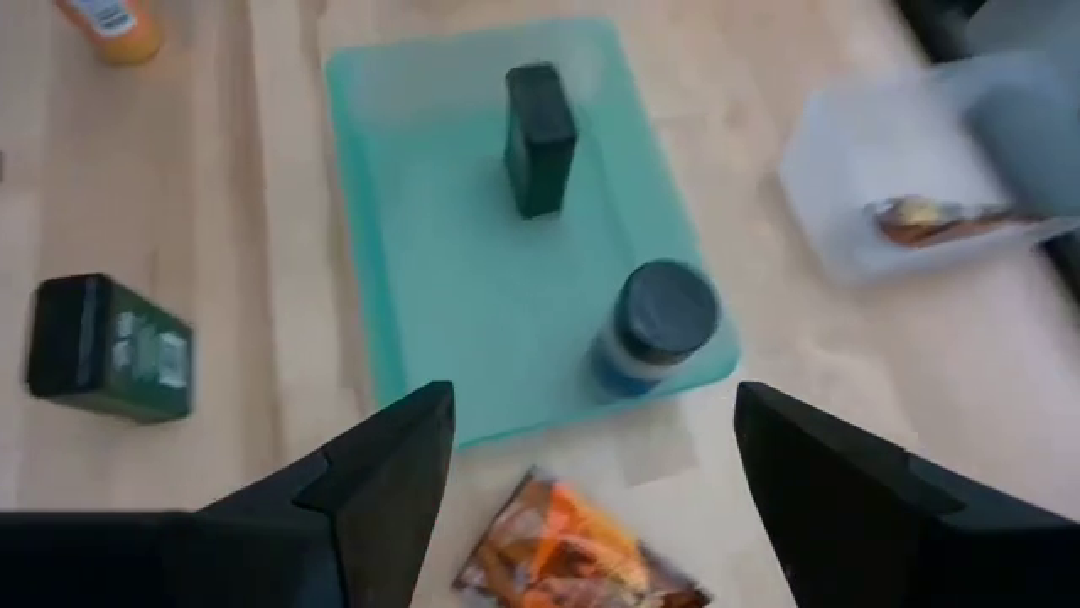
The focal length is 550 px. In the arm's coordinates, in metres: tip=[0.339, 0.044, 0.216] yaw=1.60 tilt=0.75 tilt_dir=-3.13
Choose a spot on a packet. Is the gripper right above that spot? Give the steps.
Packet: at (574, 549)
Where the gripper would land: (555, 483)
Gap right in the image ≈ 0.010 m
Gap up in the image ≈ -0.034 m
Image right, in the arm's axes = (cos(yaw), sin(yaw)) = (cos(1.60), sin(1.60)) = (-0.029, 1.000)
Image up, in the arm's axes = (-sin(yaw), cos(yaw)) = (-1.000, -0.029)
Move = gap right × image right + gap up × image up = 0.010 × (-0.029, 1.000) + (-0.034) × (-1.000, -0.029) = (0.034, 0.011) m
Goal = tip + move = (0.339, 0.044) + (0.034, 0.011) = (0.373, 0.055) m
Distance to move = √(0.034² + 0.011²) = 0.036 m
Lined up (within 0.02 m)? 0.036 ≥ 0.02, so no
